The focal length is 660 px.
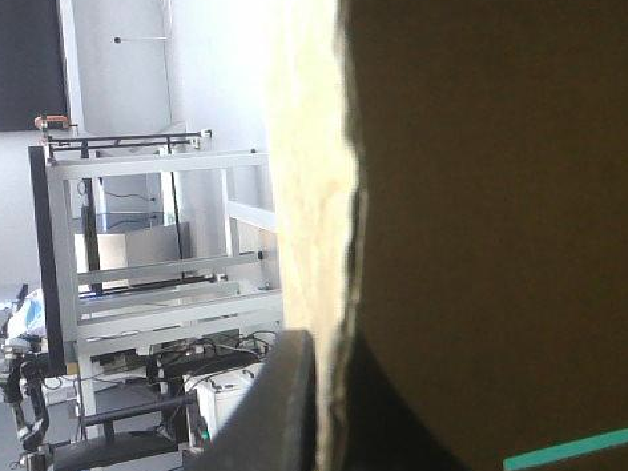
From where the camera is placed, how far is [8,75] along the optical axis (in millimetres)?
4047

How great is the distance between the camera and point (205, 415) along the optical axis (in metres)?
2.412

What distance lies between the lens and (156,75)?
4839 millimetres

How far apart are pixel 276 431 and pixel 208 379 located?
8.463 ft

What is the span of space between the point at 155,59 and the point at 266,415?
5.075 meters

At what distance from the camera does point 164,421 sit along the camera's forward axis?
9.074 ft

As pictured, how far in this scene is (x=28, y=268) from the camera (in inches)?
158.43

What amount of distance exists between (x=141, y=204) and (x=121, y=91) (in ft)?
2.928

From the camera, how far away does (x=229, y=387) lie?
2495 millimetres

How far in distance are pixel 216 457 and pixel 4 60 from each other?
4.525 metres

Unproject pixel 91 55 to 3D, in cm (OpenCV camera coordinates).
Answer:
(-156.5, -127.1, 460.3)

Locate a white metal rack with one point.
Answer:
[165,302]

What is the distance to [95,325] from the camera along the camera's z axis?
249.6cm

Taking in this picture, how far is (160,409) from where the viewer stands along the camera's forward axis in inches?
106.02

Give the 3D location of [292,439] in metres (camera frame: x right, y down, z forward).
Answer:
(-0.003, 0.025, 0.082)
